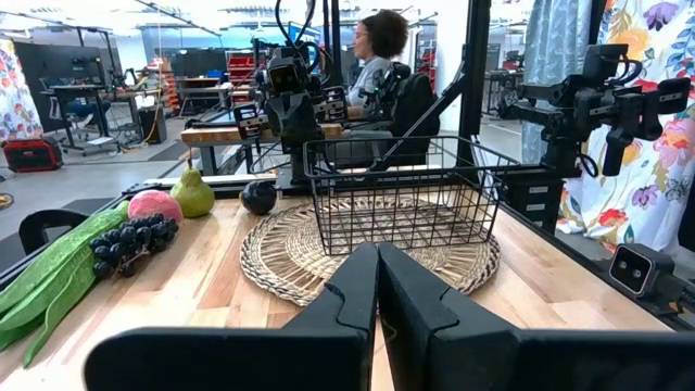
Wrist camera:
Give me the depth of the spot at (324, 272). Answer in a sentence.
Seen from the camera, the spot at (324, 272) lies at a depth of 45.4 centimeters.
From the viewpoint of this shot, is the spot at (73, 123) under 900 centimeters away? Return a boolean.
true
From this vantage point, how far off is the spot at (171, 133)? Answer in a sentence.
Along the camera's viewing axis, the spot at (171, 133) is 541.3 centimeters out.
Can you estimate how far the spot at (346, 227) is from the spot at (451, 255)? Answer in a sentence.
Between the spot at (451, 255) and the spot at (346, 227), the distance is 17.1 centimeters.
